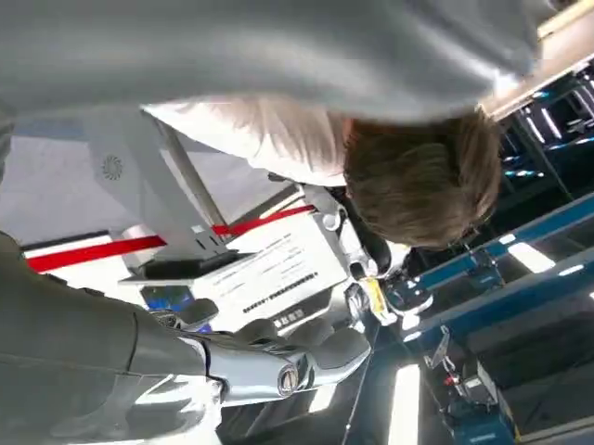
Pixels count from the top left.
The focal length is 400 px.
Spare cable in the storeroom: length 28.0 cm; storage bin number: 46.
Q: What's the camera depth reading for the point at [278, 274], in meters? No need to be exact. Return JSON.
A: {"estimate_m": 6.5}
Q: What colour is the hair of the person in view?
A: Brown
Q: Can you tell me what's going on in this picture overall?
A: The view is tilted and looks past shiny grey gripper parts in a large indoor space with bright strip lights overhead. Someone's head and a pale sleeve or top are visible near the centre. Beside them are pale panels and a white surface with printed text.
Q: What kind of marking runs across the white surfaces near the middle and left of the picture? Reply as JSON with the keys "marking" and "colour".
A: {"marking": "stripe", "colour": "red"}
Q: Are the camera and the spot at [487, 418] more than 0.92 m apart? Return JSON.
A: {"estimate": true}
Q: What's the straight distance from the spot at [368, 253] over to the spot at [287, 272], in meters? No need to be exact. Return JSON.
A: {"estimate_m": 4.7}
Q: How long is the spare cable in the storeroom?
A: The spare cable in the storeroom is 28.0 cm long.
